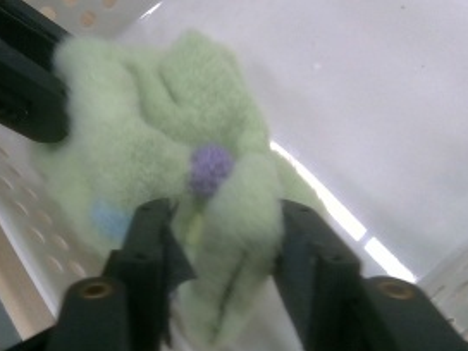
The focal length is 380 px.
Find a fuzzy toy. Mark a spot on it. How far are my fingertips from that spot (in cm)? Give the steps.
Where the fingertips would meet: at (216, 224), depth ~ 11.2 cm
Fuzzy toy: at (167, 138), depth ~ 11.2 cm
Ahead = object depth - fingertip depth = 11.2 - 11.2 = 0.0 cm
Right of the fingertips ~ -1.5 cm
Down from the fingertips ~ -2.6 cm
Total distance = sqrt(ahead**2 + right**2 + down**2) = sqrt(0.0**2 + (-1.5)**2 + (-2.6)**2) = 3.0 cm
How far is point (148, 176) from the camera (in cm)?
10.1
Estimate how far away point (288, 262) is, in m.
0.087
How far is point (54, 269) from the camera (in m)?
0.140
